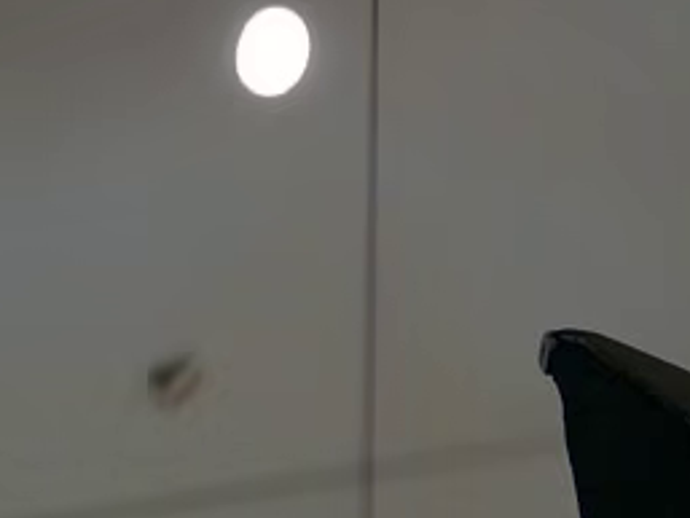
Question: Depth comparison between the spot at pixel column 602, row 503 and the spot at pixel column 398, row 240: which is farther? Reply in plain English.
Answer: That would be the spot at pixel column 398, row 240.

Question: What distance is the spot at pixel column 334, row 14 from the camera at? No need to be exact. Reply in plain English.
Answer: It's about 0.68 m away.

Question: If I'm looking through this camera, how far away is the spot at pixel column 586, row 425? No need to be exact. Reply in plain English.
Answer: It's about 0.11 m away.

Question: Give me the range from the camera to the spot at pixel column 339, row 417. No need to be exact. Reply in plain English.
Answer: Around 0.80 m.

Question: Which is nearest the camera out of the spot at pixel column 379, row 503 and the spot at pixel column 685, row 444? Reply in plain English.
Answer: The nearer one is the spot at pixel column 685, row 444.

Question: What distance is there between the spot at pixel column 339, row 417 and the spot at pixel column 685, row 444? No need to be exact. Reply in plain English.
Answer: approx 0.71 m

